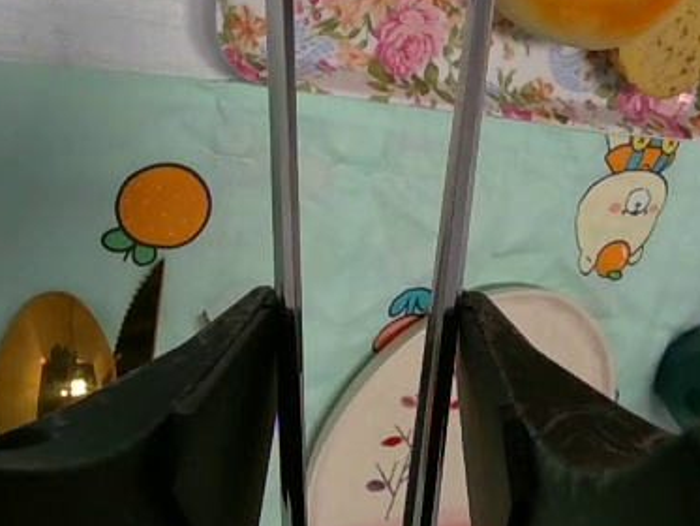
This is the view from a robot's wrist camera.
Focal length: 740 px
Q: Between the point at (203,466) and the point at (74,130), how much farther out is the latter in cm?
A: 16.8 centimetres
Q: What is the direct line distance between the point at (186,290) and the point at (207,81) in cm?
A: 8.3 centimetres
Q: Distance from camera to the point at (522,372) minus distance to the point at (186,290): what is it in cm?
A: -20.2 centimetres
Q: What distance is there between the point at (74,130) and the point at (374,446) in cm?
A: 21.3 centimetres
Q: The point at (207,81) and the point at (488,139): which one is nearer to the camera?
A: The point at (207,81)
